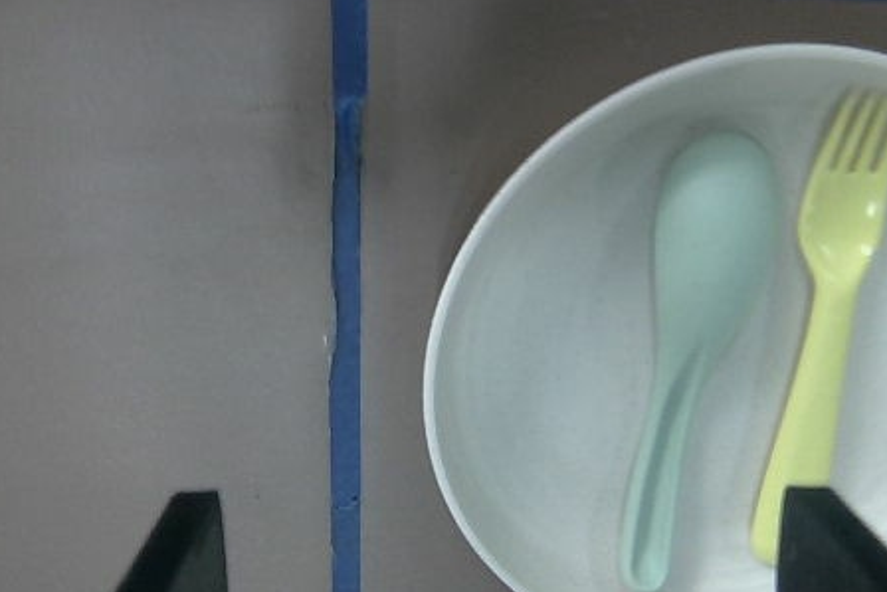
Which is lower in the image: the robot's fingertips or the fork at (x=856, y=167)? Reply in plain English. In the image, the robot's fingertips appear lower than the fork at (x=856, y=167).
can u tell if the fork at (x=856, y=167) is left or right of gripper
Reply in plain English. Right, judging by the image.
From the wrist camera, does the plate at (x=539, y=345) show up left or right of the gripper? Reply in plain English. I'd say right.
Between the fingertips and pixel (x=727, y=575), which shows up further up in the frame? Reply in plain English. The fingertips are further up in the frame.
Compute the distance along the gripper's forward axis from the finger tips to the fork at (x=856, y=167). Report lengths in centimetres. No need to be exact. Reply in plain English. Estimated 12 cm.
